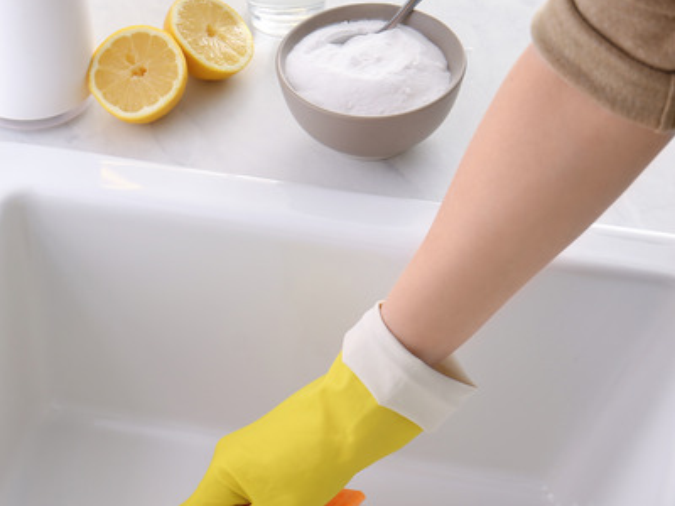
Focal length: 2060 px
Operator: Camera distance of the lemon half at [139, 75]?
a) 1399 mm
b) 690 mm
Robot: a
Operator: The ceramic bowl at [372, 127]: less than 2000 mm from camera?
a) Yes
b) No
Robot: a
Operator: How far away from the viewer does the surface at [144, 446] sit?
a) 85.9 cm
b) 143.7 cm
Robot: b
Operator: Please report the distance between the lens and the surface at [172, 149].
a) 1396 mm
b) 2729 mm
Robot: a
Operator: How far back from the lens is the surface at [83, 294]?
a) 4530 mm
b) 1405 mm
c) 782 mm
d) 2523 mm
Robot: b
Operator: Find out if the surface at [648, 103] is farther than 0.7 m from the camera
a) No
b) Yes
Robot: b
